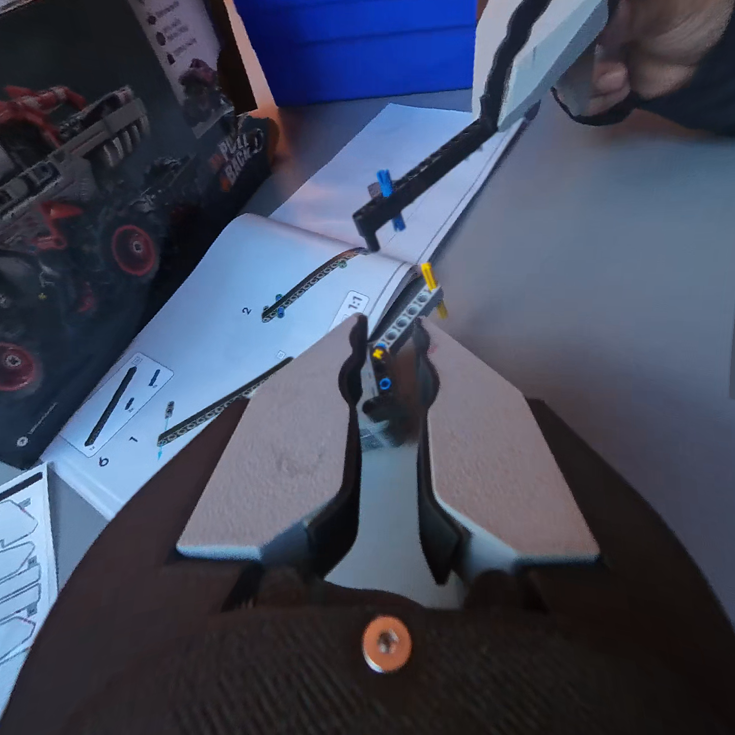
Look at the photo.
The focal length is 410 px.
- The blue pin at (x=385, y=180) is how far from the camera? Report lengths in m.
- That's 0.15 meters.
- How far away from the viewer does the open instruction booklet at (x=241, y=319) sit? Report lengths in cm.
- It's 24 centimeters away.
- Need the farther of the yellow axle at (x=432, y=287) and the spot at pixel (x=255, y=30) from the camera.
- The spot at pixel (x=255, y=30) is the more distant one.
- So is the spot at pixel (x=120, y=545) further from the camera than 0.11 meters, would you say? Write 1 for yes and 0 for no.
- 0
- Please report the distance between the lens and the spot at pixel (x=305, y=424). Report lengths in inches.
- It's roughly 4 inches from the lens.
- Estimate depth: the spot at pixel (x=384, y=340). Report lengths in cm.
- About 18 centimeters.
